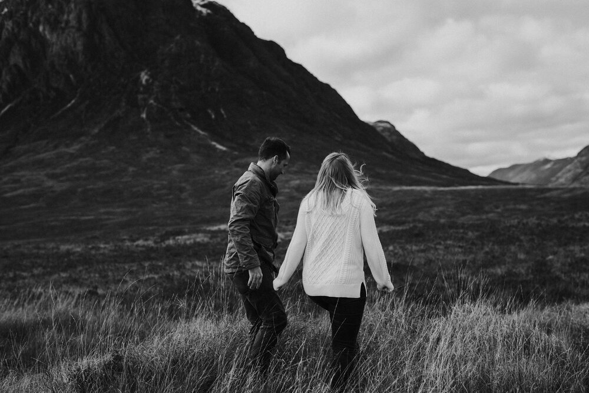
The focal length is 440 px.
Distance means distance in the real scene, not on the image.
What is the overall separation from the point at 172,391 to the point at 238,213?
4.75 feet

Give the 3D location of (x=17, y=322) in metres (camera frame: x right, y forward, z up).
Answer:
(-3.59, 5.74, -1.63)

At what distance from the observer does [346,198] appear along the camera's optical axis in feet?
11.6

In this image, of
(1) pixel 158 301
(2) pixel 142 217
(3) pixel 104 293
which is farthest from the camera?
(2) pixel 142 217

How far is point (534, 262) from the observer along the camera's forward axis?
13367mm

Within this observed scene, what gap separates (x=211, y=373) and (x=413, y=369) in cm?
168

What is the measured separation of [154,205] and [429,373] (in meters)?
62.1

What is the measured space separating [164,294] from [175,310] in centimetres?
237

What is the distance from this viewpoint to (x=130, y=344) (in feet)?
13.0

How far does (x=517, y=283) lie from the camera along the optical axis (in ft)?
33.6

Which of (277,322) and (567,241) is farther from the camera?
(567,241)

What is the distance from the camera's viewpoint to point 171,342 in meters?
4.05

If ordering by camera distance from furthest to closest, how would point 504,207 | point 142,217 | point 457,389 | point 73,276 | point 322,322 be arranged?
1. point 142,217
2. point 504,207
3. point 73,276
4. point 322,322
5. point 457,389

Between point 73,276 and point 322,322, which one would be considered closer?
point 322,322

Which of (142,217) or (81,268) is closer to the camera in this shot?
(81,268)

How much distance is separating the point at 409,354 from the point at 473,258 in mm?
11773

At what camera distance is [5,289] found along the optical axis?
12.6 meters

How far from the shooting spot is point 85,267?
17.7m

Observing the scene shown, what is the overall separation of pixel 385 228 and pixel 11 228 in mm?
37640

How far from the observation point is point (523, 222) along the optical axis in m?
26.9

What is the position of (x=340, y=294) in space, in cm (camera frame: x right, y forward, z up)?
(36, 344, -76)

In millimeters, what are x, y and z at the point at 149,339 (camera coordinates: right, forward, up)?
(-1527, 4656, -1499)

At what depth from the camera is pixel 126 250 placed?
74.7ft
